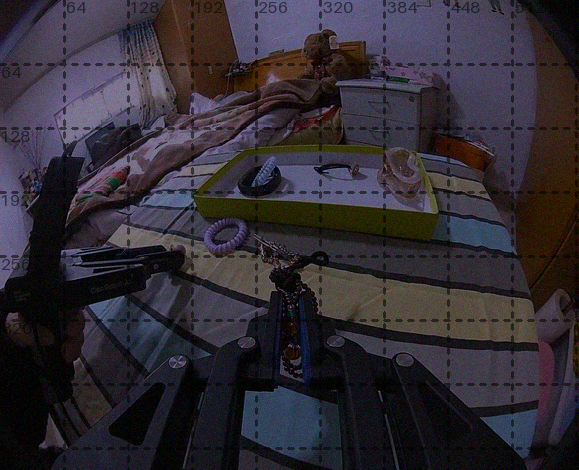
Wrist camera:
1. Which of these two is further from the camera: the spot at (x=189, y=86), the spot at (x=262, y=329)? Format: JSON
{"estimate": "spot at (x=189, y=86)"}
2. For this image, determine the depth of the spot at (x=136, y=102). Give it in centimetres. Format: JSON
{"estimate_cm": 178.7}
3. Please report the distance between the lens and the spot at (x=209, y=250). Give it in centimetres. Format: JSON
{"estimate_cm": 22.9}
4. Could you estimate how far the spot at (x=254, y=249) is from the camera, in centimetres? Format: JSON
{"estimate_cm": 22.2}
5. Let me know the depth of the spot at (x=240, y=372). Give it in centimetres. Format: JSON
{"estimate_cm": 6.1}
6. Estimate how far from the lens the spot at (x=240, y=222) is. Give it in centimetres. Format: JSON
{"estimate_cm": 24.5}
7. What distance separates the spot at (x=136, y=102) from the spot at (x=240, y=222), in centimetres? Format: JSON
{"estimate_cm": 286.1}
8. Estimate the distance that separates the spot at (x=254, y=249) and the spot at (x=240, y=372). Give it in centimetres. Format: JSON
{"estimate_cm": 16.6}
